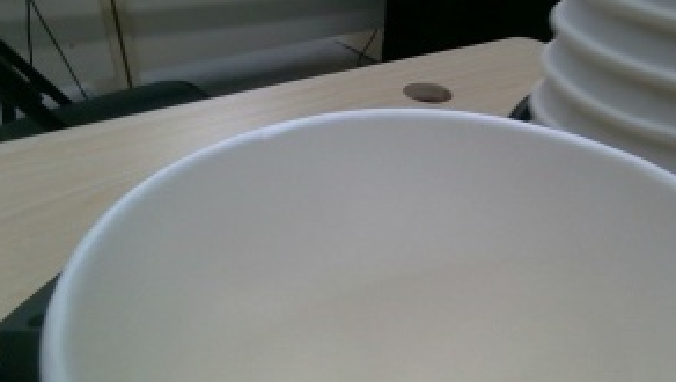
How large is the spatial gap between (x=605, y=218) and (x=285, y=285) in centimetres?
6.0

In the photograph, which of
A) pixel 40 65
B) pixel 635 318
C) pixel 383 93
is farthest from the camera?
pixel 40 65

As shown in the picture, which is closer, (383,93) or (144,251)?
(144,251)

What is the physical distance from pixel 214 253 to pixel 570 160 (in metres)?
0.066

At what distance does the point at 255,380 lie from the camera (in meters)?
0.097

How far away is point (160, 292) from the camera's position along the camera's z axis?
78 millimetres

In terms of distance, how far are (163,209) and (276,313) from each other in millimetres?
32

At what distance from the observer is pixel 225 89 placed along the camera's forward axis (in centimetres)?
173.6

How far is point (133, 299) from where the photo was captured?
72 millimetres

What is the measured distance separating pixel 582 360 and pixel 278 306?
0.193 feet

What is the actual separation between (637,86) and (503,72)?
45.8 cm

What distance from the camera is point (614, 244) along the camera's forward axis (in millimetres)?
87

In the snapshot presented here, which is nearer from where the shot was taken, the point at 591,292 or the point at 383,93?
the point at 591,292

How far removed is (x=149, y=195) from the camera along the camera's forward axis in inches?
3.02

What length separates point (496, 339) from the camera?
0.338 ft

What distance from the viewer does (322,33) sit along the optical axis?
1886 mm

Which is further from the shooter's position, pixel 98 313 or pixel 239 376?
pixel 239 376

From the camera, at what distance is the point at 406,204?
3.90 inches

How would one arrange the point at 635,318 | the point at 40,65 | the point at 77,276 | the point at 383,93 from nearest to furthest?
the point at 77,276, the point at 635,318, the point at 383,93, the point at 40,65

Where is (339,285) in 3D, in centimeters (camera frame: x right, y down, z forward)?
(0.0, 1.9, 10.1)

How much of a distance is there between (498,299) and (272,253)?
4.7cm

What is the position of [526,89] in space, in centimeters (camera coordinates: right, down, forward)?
(19.9, -10.7, 52.6)

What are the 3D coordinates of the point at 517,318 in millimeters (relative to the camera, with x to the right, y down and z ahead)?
(36, 26, 100)
